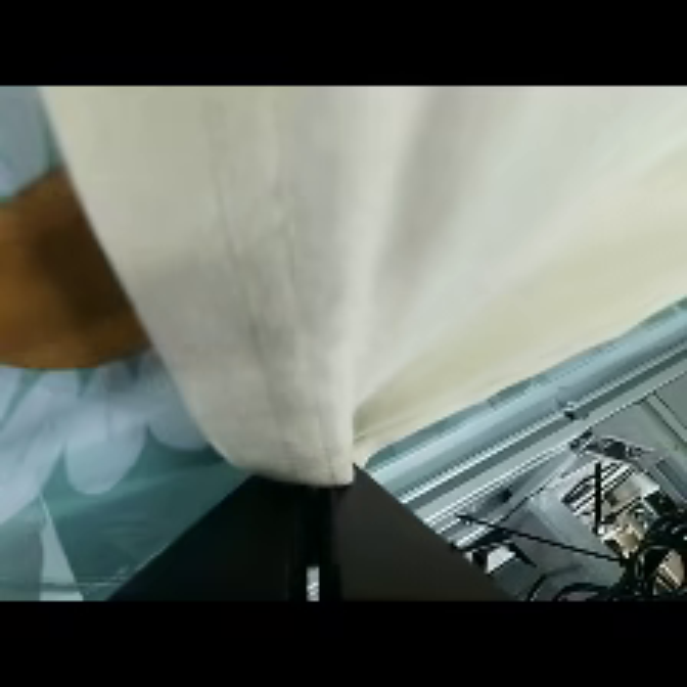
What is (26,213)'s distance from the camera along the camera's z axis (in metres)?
0.070

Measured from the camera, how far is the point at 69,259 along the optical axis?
0.078 m

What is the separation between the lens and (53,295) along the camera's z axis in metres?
0.081

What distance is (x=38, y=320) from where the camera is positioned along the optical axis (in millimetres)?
83

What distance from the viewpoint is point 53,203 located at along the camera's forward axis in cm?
7.1

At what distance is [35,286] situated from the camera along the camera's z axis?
78mm
